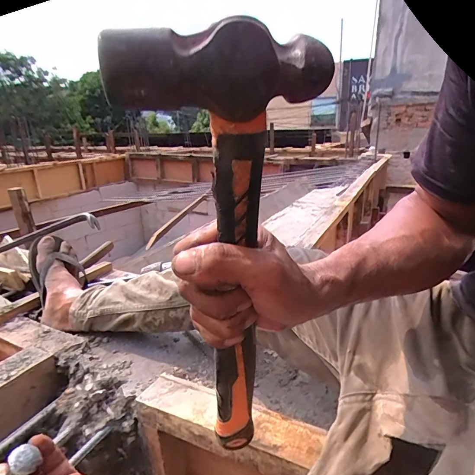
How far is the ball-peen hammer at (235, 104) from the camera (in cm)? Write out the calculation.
Opposite edges: (107, 29), (244, 447)
Physical size across the line of sight ≈ 32.8 cm
Size in the image = sqrt((244 - 107)^2 + (447 - 29)^2) = 440 px
Focal length ≈ 340 px
Depth = focal length * physical size / size in the image = 340 * 32.8 / 440 = 25.3 cm
